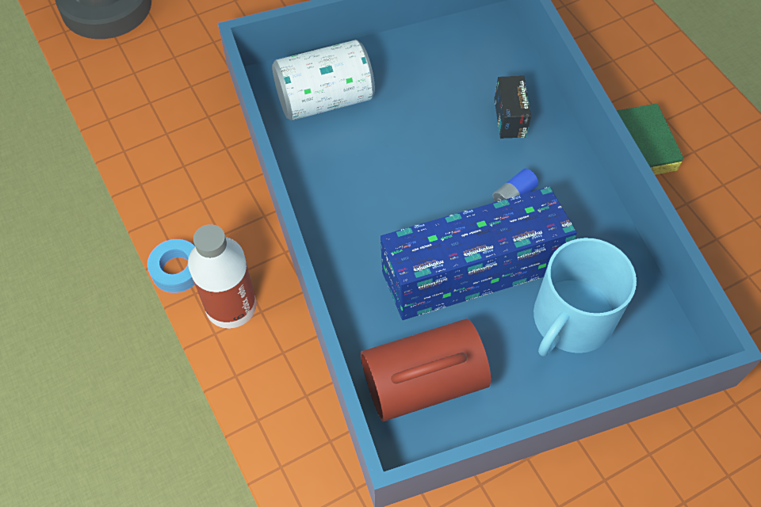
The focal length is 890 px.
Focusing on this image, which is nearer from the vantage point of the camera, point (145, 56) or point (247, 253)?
point (247, 253)

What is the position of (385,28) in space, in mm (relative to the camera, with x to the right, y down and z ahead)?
(7, -296, 1170)

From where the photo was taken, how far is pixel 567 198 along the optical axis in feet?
3.427

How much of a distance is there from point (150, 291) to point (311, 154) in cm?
79.0

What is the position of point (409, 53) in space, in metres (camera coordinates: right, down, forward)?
(0.038, -0.260, 1.155)

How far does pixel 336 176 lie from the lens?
3.475 feet

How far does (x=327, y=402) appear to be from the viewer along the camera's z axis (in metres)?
0.923

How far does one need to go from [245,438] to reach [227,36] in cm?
48.2

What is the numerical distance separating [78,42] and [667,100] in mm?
763

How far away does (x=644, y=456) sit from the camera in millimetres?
895

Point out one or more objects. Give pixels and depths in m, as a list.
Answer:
- battery (517, 185): 1.022 m
- box (512, 107): 1.057 m

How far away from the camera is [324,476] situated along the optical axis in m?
0.885

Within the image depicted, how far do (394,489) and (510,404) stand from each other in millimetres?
165

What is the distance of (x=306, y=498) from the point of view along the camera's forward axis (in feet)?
2.866

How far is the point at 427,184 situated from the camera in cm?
105.3

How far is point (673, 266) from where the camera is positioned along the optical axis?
96.5 cm

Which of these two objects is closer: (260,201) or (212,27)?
(260,201)

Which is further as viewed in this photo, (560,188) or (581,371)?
(560,188)
